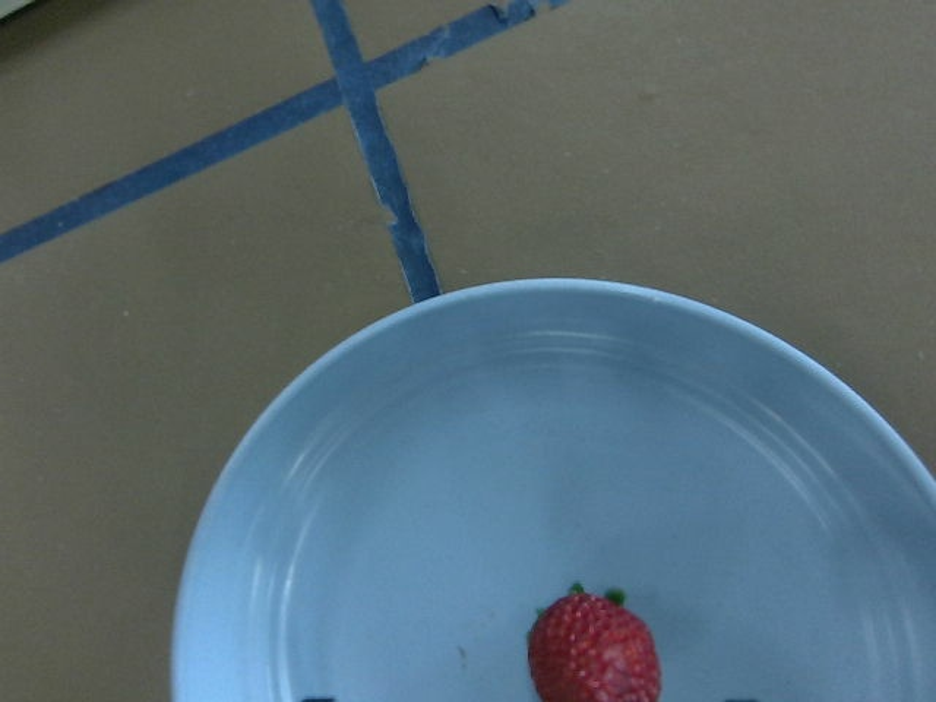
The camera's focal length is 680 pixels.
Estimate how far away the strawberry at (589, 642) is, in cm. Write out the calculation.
True size ~ 3.3 cm
Endpoints: (527, 642), (654, 642)
Apparent size = 654 - 527 = 127 px
Depth = focal length * true size / apparent size = 680 * 3.3 / 127 = 17.7 cm
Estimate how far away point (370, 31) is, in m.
0.21
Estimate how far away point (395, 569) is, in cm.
19.5
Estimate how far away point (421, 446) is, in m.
0.19
